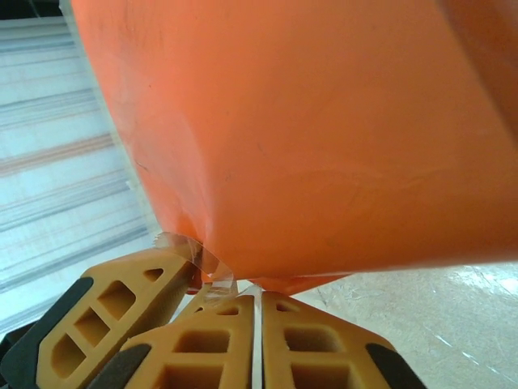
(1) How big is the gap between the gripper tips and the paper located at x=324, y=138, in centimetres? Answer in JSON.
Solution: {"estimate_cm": 6.6}
